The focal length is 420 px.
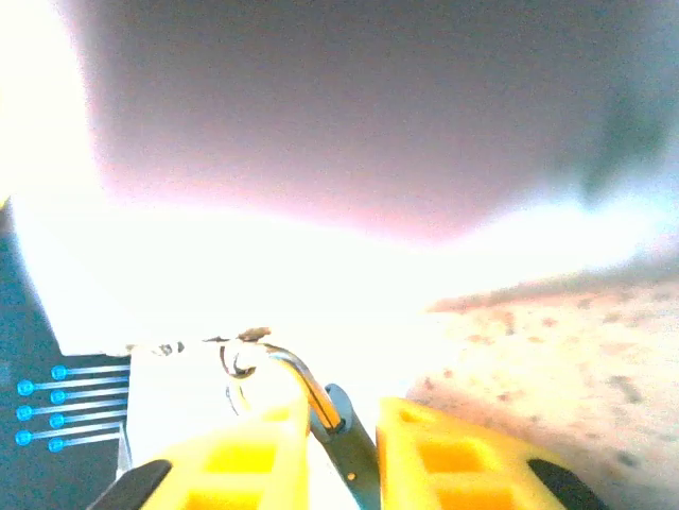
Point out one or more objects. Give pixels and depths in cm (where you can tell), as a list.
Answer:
- padlock [280,360]
- key [344,442]: 9.0 cm

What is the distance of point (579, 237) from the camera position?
0.071 metres

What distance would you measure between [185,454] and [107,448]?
2.374 ft

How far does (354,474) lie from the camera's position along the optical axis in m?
0.093

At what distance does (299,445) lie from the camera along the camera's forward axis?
0.068 meters

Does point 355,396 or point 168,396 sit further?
point 168,396

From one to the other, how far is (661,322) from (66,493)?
31.67 inches

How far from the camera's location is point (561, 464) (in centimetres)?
6.2

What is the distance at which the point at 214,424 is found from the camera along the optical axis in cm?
24.2

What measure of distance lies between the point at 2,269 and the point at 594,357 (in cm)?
70.2

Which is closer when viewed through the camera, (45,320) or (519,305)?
(519,305)

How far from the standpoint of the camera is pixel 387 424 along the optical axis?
0.076 metres

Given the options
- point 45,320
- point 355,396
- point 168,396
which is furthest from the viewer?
point 45,320

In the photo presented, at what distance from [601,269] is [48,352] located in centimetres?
71.5

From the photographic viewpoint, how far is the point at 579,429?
2.73 inches

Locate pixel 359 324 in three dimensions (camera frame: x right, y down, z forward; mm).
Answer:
(5, 19, 123)

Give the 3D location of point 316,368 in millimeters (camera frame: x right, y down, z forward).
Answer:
(-8, 37, 142)

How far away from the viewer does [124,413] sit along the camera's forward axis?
0.654 meters
